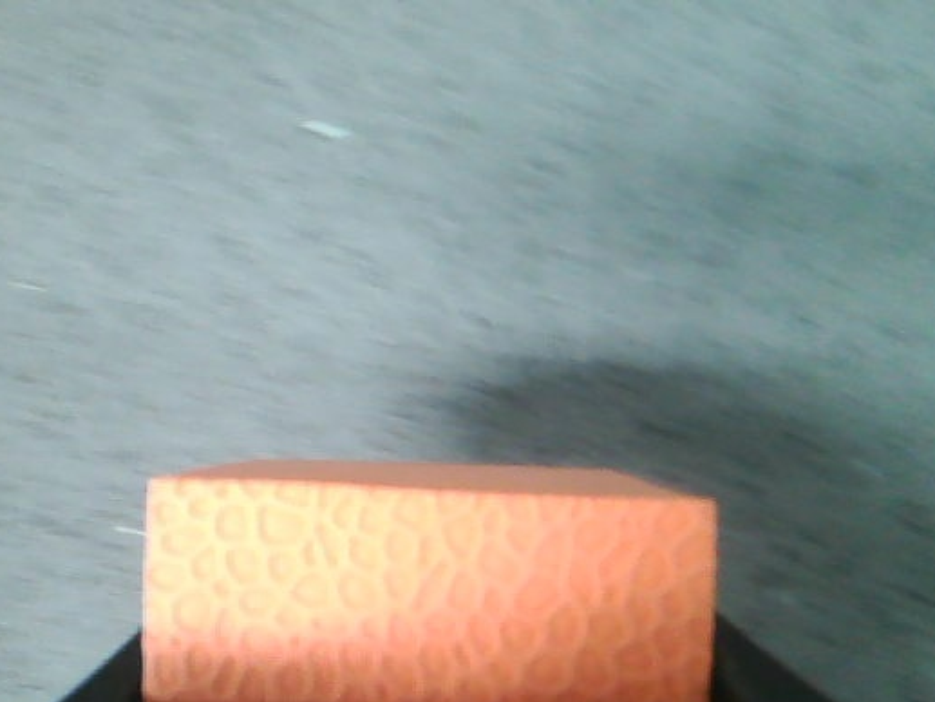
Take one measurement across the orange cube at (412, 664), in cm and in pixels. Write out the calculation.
True size ~ 5.7 cm
Edge pixels: (145, 664), (709, 664)
Size in the image = 709 - 145 = 564 px
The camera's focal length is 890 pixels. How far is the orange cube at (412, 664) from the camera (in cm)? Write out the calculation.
Distance = focal length * true size / size in the image = 890 * 5.7 / 564 = 9.0 cm
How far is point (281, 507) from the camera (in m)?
0.10
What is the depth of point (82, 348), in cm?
23.7
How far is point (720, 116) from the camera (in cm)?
20.9
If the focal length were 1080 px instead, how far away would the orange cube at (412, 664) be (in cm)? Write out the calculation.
Distance = focal length * true size / size in the image = 1080 * 5.7 / 564 = 10.9 cm
